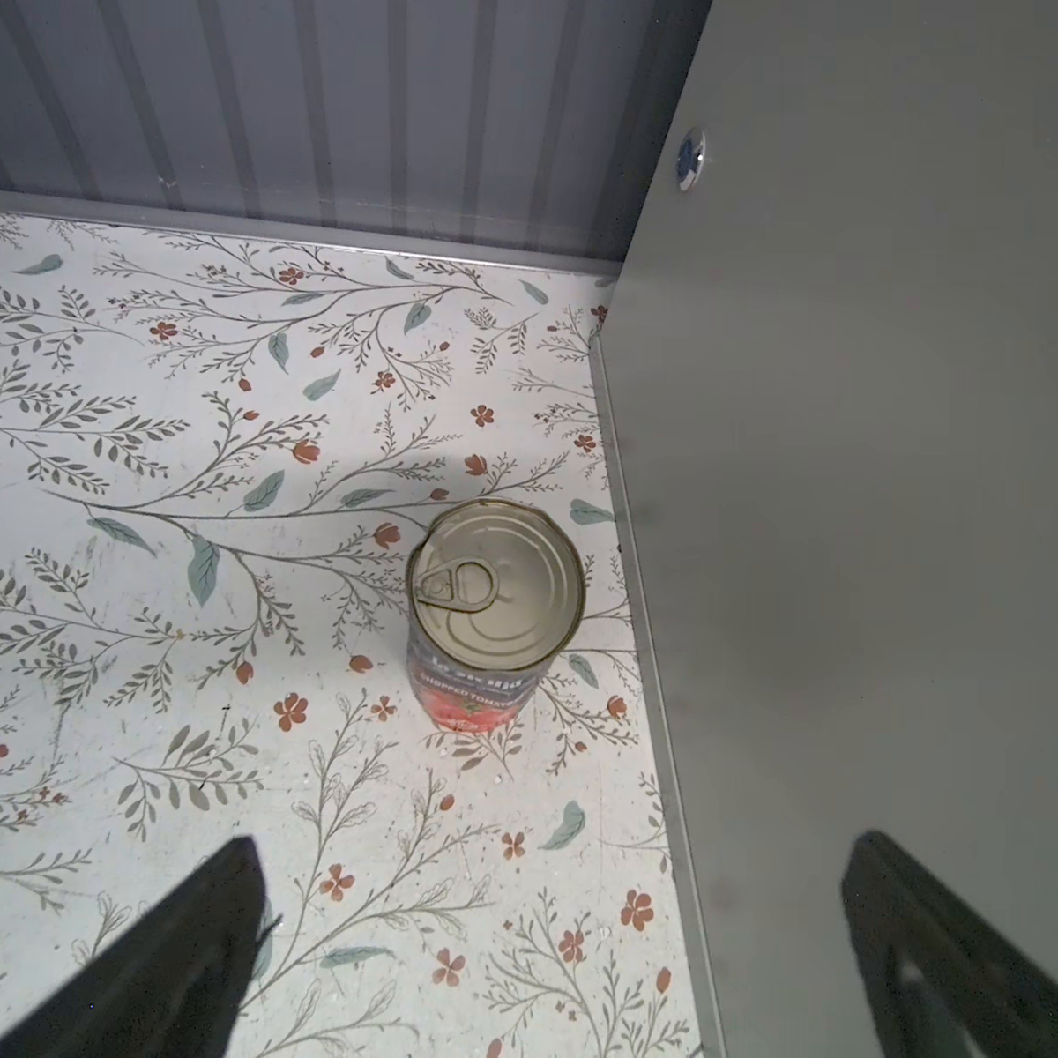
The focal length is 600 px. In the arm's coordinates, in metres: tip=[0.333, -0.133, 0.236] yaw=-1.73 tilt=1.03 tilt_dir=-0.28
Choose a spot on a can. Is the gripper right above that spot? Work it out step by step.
Can: pixel (497, 567)
Going straight down, the gripper lands at: (456, 904)
Offset right in the image ≈ 0.001 m
Offset up in the image ≈ 0.112 m
Image right, in the arm's axes = (cos(yaw), sin(yaw)) = (cos(-1.73), sin(-1.73)) = (-0.159, -0.987)
Image up, in the arm's axes = (-sin(yaw), cos(yaw)) = (0.987, -0.159)
Move = offset right · image right + offset up · image up = 0.001 · (-0.159, -0.987) + 0.112 · (0.987, -0.159) = (0.110, -0.019) m
Target = tip + move = (0.333, -0.133) + (0.110, -0.019) = (0.443, -0.152) m
Distance to move = √(0.110² + (-0.019)²) = 0.112 m
Lined up (within 0.02 m)? 0.112 ≥ 0.02, so no
